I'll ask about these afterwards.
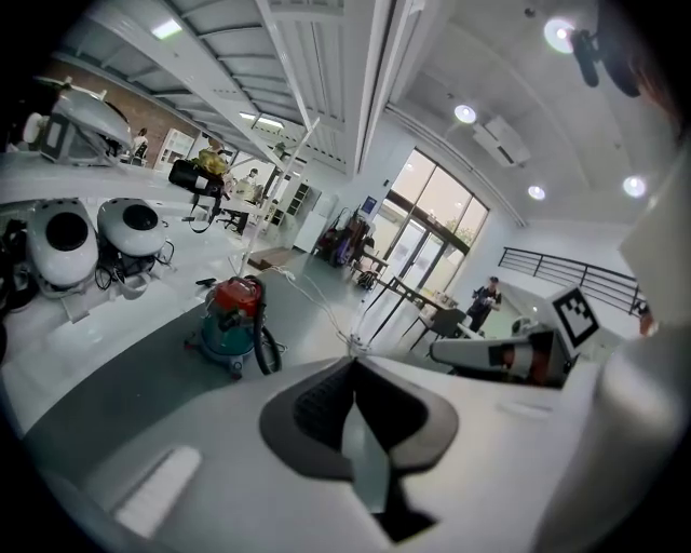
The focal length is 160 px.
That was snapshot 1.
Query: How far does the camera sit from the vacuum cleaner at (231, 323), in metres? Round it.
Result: approx. 0.6m
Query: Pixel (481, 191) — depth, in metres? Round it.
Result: approx. 4.4m
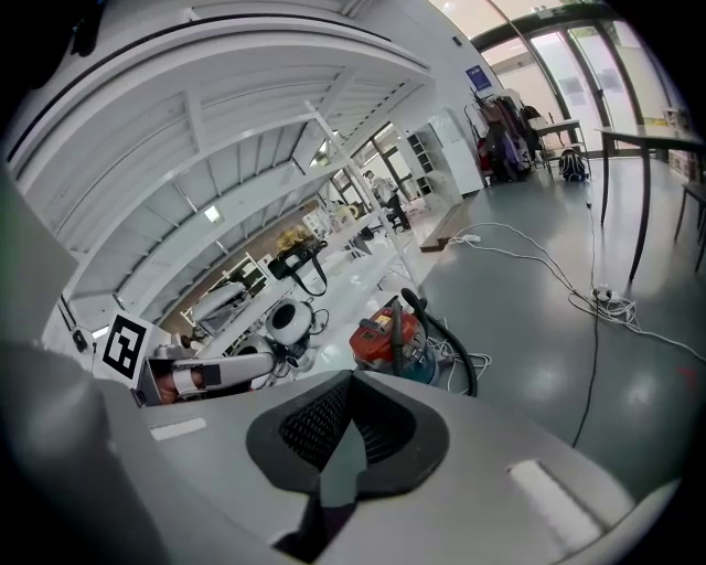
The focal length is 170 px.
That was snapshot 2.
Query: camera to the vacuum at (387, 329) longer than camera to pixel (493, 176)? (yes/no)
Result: no
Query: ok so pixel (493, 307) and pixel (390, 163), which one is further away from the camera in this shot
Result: pixel (390, 163)
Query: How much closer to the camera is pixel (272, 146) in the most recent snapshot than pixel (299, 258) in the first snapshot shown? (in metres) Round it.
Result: 2.4m
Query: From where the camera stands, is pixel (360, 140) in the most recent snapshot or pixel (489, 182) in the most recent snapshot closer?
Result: pixel (489, 182) in the most recent snapshot
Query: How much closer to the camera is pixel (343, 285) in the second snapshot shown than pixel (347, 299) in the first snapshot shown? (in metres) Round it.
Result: 1.2m
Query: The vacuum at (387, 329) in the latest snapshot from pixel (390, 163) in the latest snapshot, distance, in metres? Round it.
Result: approx. 5.3m
